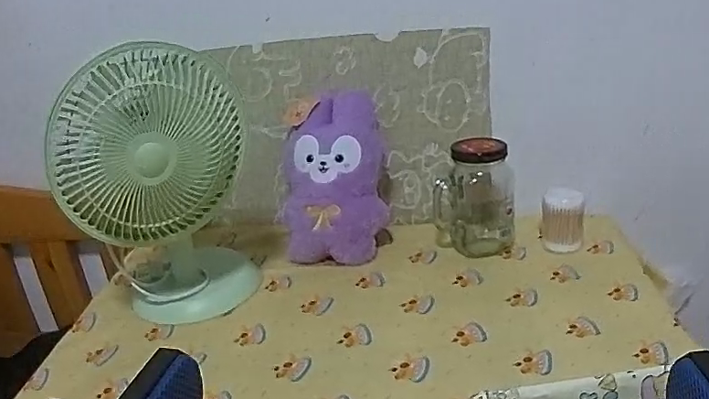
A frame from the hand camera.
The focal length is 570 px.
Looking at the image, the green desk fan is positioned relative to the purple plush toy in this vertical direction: up.
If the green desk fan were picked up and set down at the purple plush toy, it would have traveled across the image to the right.
